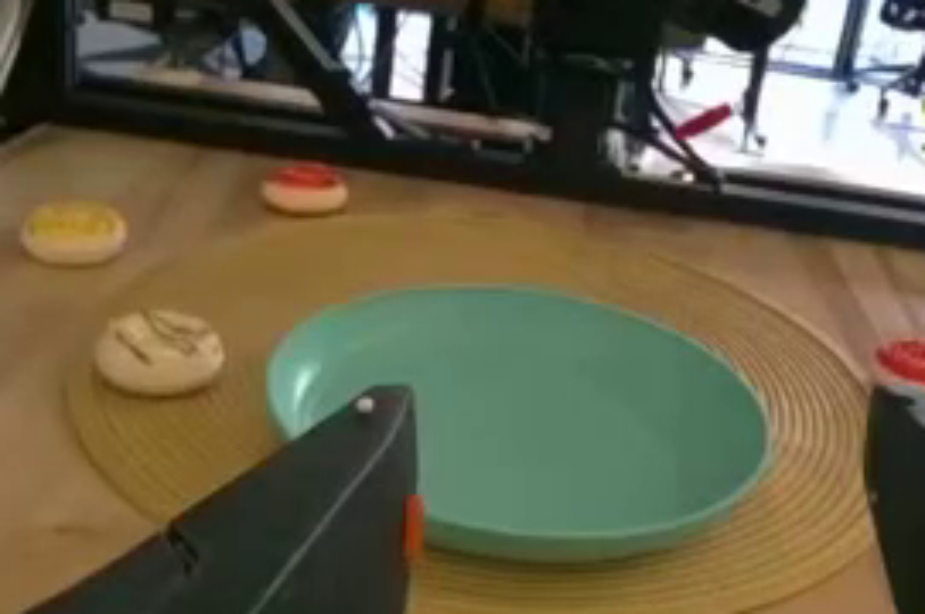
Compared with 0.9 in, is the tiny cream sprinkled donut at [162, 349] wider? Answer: Yes.
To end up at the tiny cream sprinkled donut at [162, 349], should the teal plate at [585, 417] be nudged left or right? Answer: Left.
